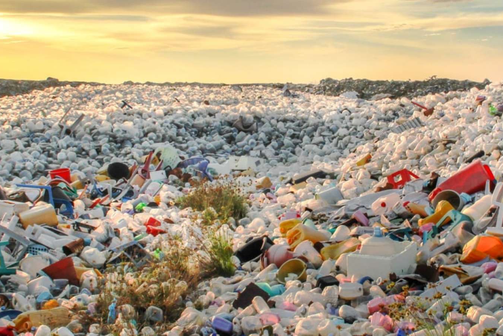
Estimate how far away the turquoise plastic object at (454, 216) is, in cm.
477.0
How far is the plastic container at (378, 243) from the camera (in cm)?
423.0
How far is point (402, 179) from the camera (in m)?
6.703
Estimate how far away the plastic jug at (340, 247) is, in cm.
459.8
